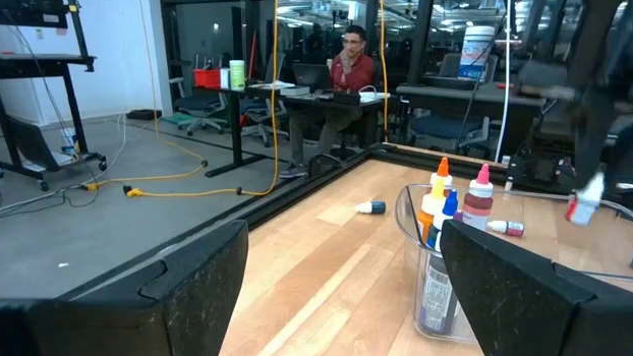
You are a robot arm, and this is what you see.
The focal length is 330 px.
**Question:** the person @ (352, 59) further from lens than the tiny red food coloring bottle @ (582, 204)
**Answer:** Yes

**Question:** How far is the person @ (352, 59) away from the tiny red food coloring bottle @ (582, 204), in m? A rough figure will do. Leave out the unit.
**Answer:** 2.3

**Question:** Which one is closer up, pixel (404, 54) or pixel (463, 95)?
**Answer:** pixel (463, 95)

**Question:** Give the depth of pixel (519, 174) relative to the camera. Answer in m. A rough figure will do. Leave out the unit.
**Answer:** 0.7

